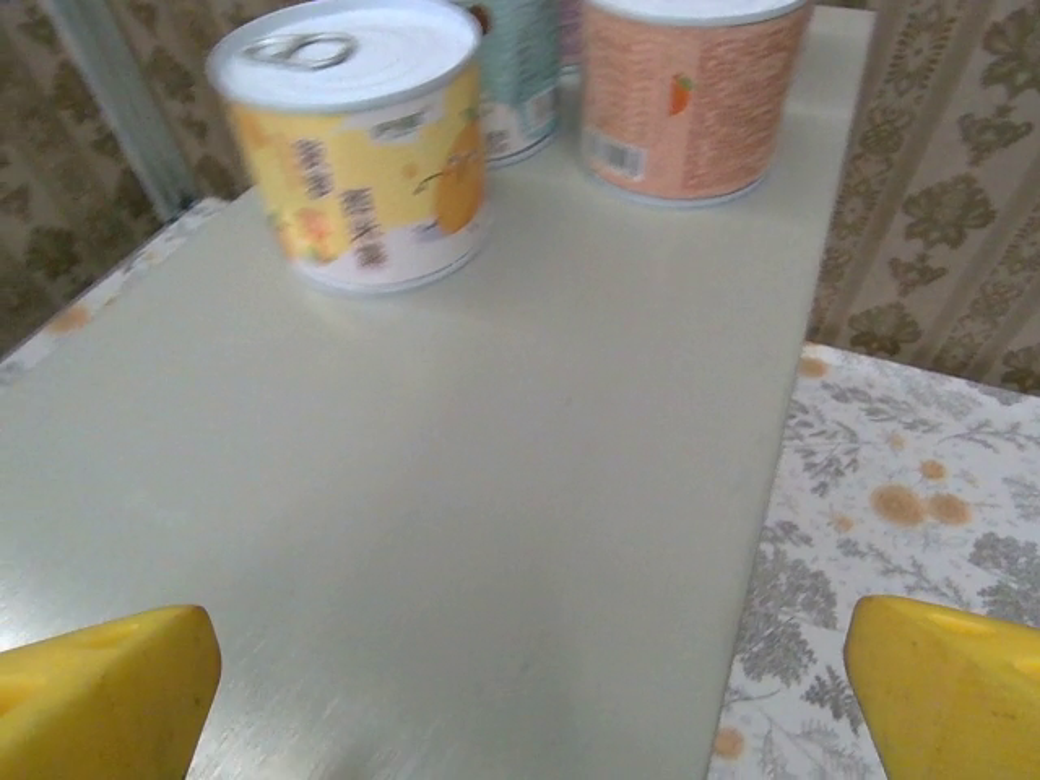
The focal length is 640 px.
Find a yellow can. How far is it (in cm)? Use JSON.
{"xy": [351, 96], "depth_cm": 15.9}
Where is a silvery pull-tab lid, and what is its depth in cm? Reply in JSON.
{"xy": [304, 49], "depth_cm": 18.3}
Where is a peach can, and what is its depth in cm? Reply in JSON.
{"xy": [688, 77], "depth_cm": 19.1}
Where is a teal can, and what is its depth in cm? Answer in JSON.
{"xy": [522, 28], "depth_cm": 21.5}
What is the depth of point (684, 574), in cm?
13.9
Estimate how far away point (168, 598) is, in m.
0.140
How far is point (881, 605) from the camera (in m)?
0.086
